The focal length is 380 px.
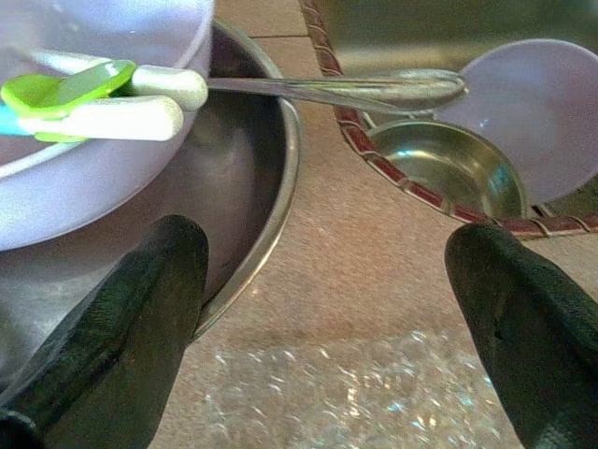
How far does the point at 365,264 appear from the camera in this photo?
14.9cm

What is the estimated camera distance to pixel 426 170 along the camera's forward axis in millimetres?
334

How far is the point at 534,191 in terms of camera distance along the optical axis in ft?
1.068

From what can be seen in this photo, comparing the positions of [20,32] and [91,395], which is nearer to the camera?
[91,395]

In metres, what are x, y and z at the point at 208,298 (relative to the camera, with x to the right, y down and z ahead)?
(-0.033, 0.026, 0.132)

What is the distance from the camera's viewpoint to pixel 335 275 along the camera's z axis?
14.5 cm

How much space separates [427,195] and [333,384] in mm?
92

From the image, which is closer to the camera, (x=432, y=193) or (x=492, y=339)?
(x=492, y=339)

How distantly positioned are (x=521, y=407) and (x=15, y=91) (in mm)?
122

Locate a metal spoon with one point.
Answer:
(373, 88)

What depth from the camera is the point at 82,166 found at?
88mm

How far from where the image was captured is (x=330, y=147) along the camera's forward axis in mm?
176

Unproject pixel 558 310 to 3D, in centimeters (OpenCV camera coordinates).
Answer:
(4.4, 1.4, 6.4)

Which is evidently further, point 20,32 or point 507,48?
point 507,48

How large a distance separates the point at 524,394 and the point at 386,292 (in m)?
0.076

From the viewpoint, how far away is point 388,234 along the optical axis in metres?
0.157

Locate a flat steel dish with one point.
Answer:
(272, 178)

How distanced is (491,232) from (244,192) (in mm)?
96

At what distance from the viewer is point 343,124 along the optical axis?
0.185 metres
